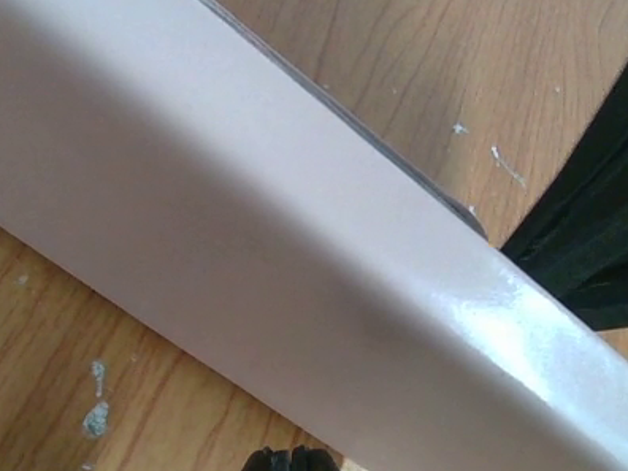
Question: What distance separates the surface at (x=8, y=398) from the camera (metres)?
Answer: 0.113

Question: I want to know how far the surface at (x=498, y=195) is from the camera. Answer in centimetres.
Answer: 22.0

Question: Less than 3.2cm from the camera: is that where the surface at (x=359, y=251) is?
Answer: Nope.

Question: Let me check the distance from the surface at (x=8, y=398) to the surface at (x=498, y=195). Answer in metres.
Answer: 0.168

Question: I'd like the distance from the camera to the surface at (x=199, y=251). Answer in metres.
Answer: 0.078

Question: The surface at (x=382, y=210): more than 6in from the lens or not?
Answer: Nope.

